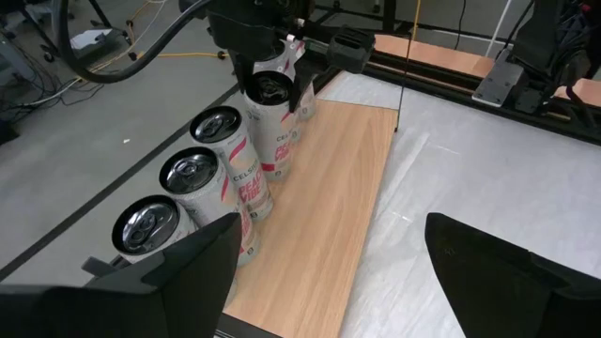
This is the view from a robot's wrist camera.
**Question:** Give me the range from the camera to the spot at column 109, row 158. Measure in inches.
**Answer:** 72.8 inches

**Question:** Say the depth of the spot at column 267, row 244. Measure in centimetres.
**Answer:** 38.5 centimetres

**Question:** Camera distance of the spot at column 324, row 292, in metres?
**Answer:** 0.339 metres

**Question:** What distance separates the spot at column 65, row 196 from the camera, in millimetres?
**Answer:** 1688 millimetres

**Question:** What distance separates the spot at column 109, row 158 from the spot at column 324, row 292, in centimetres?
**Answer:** 194.9 centimetres

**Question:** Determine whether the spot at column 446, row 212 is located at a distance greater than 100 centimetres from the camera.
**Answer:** no

